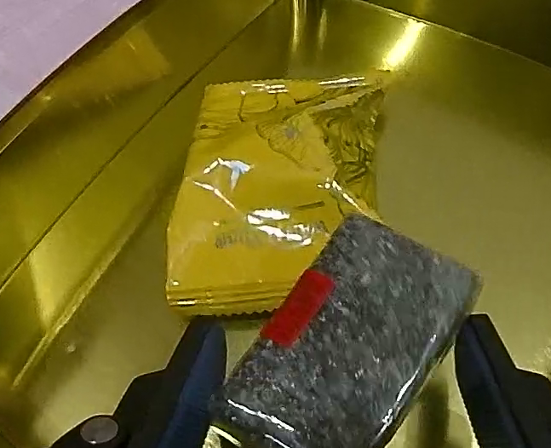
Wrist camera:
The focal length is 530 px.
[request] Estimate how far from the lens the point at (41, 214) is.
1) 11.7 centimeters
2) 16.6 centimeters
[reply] 2
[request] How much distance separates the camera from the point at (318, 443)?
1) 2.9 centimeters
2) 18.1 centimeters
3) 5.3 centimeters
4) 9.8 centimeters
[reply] 4
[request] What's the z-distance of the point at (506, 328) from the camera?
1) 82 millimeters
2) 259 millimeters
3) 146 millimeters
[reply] 3
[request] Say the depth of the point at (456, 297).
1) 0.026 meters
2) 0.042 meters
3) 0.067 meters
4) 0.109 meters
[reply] 4
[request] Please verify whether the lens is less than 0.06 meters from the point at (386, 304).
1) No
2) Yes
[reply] 1
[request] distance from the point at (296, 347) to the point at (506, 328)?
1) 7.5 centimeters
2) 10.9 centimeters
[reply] 1
